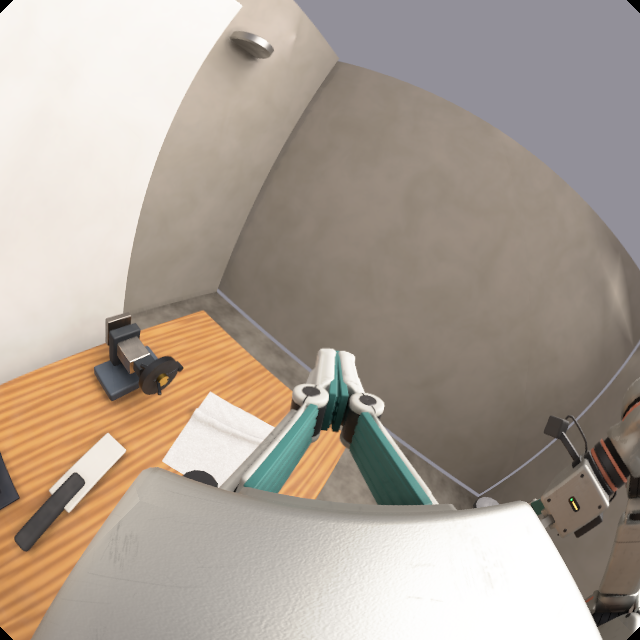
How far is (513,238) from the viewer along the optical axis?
1.41m

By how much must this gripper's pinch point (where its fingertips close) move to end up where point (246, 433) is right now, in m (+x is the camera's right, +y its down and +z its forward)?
(-0.198, 0.256, 0.460)

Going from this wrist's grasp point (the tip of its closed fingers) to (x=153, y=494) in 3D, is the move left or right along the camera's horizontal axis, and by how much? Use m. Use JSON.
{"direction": "left", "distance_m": 0.040}

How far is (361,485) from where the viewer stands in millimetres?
1552

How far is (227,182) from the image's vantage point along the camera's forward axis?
1683 millimetres

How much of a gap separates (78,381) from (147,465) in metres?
0.27

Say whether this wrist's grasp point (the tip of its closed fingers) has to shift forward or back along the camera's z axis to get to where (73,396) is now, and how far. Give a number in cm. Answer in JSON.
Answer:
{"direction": "forward", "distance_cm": 24.6}

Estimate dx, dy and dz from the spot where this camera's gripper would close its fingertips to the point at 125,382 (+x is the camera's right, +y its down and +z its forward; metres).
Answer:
(-0.475, 0.114, 0.342)

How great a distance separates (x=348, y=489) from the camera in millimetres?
1483

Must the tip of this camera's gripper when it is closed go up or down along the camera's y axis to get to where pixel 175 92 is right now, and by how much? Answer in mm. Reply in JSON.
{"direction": "up", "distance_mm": 570}

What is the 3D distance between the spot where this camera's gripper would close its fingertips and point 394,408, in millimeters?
2138

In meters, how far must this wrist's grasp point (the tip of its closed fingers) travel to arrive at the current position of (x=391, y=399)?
2.10

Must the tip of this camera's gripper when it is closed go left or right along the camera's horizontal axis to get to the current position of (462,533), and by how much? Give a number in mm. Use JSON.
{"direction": "right", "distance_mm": 21}

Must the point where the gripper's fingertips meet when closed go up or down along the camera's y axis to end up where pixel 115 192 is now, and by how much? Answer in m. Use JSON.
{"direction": "up", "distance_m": 0.346}

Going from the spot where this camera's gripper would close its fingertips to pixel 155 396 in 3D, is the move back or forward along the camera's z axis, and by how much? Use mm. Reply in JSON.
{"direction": "forward", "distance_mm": 396}

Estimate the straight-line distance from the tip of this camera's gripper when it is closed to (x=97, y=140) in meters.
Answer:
0.66

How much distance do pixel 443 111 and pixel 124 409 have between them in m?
2.31

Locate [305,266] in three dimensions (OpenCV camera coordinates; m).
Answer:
(-0.116, -0.428, 2.104)

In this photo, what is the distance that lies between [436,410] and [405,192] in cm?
168.1

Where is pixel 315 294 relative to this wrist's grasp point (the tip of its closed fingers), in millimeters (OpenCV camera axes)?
(-45, -240, 1962)
